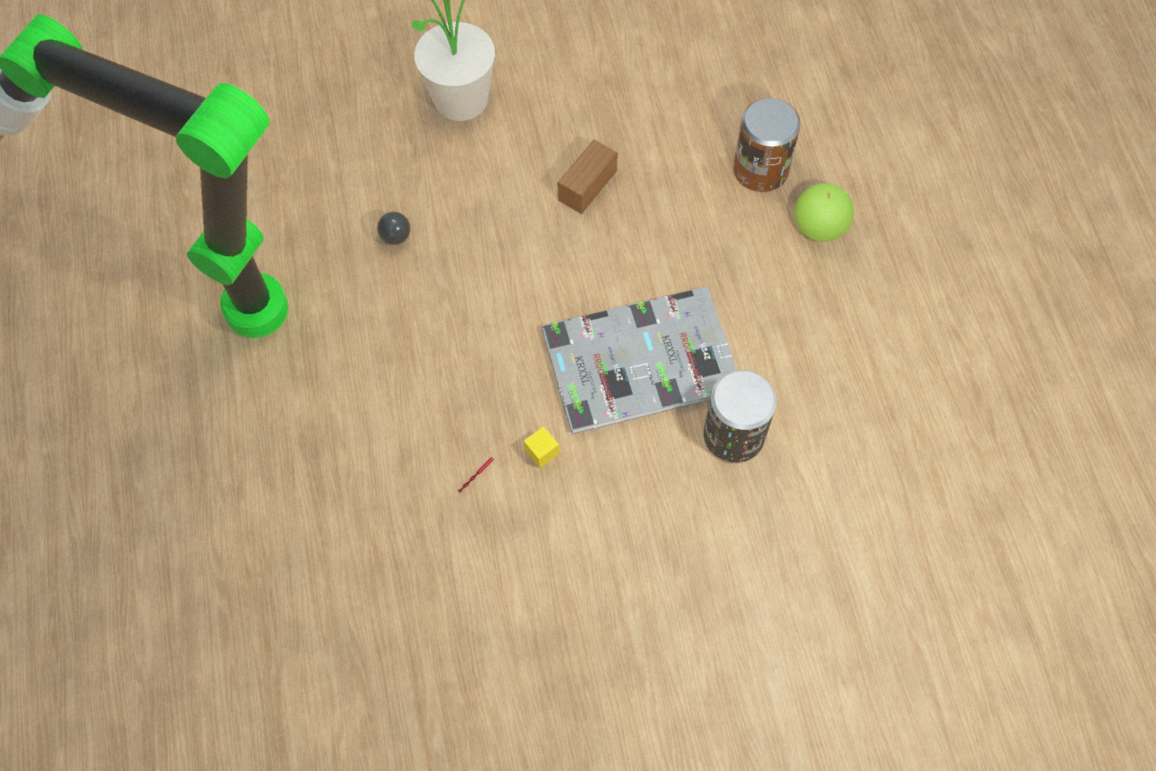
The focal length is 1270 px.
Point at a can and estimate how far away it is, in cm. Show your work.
Position in the image: (766, 144)
Edges: (757, 190), (775, 98)
Size in pixels = sqrt((775 - 757)^2 + (190 - 98)^2) = 94 px
Actual size: about 12.2 cm
Depth = focal length * actual size / size in pixels = 1270 * 12.2 / 94 = 164.8 cm
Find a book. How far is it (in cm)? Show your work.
Position in the image: (638, 358)
Edges: (556, 380), (724, 338)
Size in pixels = sqrt((724 - 556)^2 + (380 - 338)^2) = 173 px
Actual size: about 21.5 cm
Depth = focal length * actual size / size in pixels = 1270 * 21.5 / 173 = 157.8 cm
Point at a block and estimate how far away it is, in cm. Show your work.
Position in the image: (587, 176)
Edges: (564, 204), (610, 148)
Size in pixels = sqrt((610 - 564)^2 + (204 - 148)^2) = 72 px
Actual size: about 9.4 cm
Depth = focal length * actual size / size in pixels = 1270 * 9.4 / 72 = 165.8 cm
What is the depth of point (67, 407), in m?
1.547
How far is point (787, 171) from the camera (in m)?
1.654
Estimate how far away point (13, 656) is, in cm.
141.7
